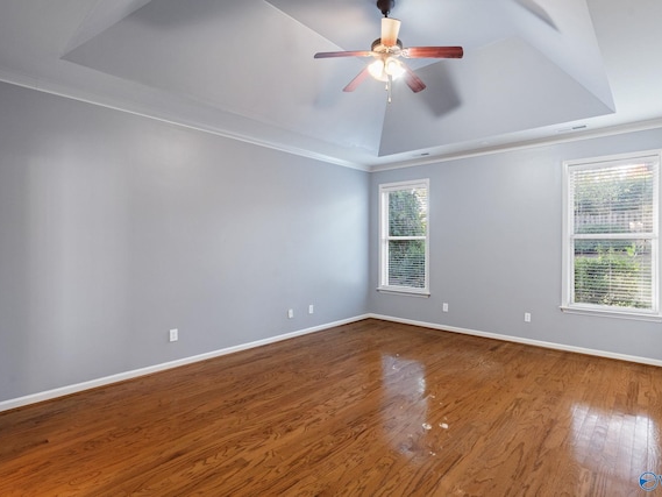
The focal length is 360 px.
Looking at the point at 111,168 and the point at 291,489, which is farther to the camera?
the point at 111,168

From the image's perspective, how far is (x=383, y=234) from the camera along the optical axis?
6.19m

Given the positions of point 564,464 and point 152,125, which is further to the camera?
point 152,125

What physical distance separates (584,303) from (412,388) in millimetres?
2539

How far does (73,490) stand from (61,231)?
2.11m

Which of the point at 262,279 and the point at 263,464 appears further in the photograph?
the point at 262,279

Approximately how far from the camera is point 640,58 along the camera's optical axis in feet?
8.15

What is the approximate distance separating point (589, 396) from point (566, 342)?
143 cm

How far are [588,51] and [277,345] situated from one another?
4.25 metres

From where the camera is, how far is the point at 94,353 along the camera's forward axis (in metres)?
3.35

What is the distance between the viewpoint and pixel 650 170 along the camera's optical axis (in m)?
3.82

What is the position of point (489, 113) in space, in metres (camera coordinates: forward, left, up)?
(4.16, -1.82, 1.55)

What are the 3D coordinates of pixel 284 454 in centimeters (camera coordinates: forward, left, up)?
(226, 29, -127)

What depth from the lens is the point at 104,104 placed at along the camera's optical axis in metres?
3.38

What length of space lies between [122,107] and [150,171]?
2.04ft

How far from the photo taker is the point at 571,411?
2782 mm

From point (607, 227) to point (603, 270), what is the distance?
49 centimetres

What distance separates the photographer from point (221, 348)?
4.28 metres

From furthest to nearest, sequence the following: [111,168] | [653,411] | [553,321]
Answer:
[553,321] → [111,168] → [653,411]

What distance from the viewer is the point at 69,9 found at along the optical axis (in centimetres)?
219

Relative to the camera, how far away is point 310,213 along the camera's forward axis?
17.4 feet

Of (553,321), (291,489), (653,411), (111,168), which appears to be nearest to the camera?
(291,489)

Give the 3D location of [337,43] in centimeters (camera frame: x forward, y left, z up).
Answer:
(344, -7, 194)
